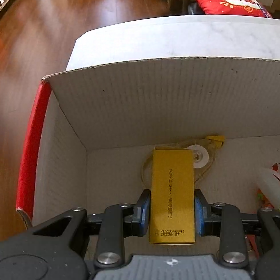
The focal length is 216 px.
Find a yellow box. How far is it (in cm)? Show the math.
Position in the image: (172, 193)
Edge pixels: (150, 195), (194, 195)
Size in pixels = 194 − 150 = 44 px
Physical size ≈ 2.8 cm
Depth = focal length × physical size / size in pixels = 216 × 2.8 / 44 = 13.7 cm
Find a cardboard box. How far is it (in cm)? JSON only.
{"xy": [202, 101], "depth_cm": 16.6}
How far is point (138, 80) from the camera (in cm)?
14.0
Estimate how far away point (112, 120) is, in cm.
17.1
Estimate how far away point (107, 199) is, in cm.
18.7
